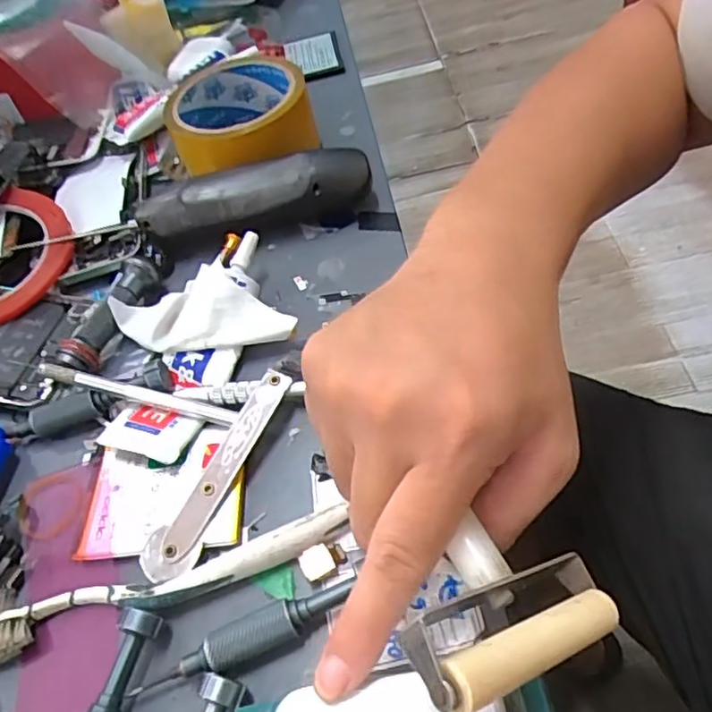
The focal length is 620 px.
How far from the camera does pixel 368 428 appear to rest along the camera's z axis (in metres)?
0.20

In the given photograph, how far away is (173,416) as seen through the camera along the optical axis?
31.1cm

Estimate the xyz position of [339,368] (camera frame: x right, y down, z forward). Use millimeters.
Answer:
(-6, 4, 216)

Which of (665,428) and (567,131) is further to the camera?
(665,428)

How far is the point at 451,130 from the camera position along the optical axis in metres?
1.67

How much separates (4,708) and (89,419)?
0.434 ft

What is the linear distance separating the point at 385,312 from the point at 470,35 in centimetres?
201.1

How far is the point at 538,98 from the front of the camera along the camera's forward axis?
322 mm

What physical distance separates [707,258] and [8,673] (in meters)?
1.32

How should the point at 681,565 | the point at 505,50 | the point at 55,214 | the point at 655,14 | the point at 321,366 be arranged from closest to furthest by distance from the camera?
the point at 321,366 < the point at 655,14 < the point at 55,214 < the point at 681,565 < the point at 505,50

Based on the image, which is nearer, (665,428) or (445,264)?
(445,264)

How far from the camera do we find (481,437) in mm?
196

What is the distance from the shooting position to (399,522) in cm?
20.1

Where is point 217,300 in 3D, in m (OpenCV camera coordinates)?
(-0.074, -0.030, 0.336)

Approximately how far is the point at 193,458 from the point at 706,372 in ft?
3.40

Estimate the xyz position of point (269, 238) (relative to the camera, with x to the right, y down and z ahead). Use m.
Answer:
(-0.054, -0.074, 0.390)

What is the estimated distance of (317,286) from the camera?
360mm

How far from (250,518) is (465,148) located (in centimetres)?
149.9

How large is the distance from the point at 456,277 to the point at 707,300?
44.41 inches

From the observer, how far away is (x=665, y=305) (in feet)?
3.86

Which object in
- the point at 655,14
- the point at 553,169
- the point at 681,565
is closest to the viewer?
the point at 553,169

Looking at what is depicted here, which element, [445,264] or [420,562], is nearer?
[420,562]

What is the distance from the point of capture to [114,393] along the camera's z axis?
12.57 inches
